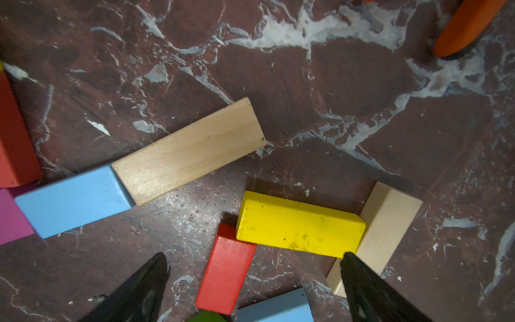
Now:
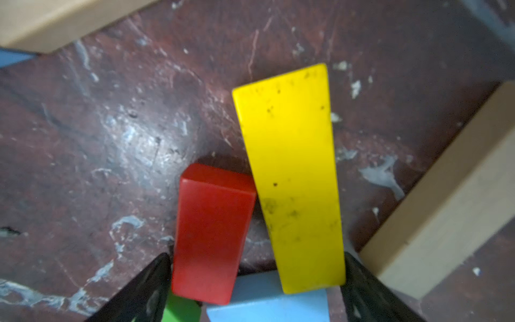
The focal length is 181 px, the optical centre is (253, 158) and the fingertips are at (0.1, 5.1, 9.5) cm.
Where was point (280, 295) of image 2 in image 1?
[285, 310]
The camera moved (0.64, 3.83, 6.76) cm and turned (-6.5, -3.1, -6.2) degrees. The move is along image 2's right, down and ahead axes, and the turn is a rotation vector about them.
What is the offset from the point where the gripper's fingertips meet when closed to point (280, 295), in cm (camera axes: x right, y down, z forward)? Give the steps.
Same point in image 1: (285, 310)
Lens distortion: small, but non-square pixels can throw off triangulation
Depth by eye ≈ 8.7 cm
Right of the camera ≈ 1.3 cm
Down from the camera ≈ 6.2 cm
Offset = (right, down, depth) - fingertips = (1.3, 6.2, 8.7) - (0.1, 5.1, 9.5) = (1.2, 1.1, -0.8) cm
Between the fingers? yes
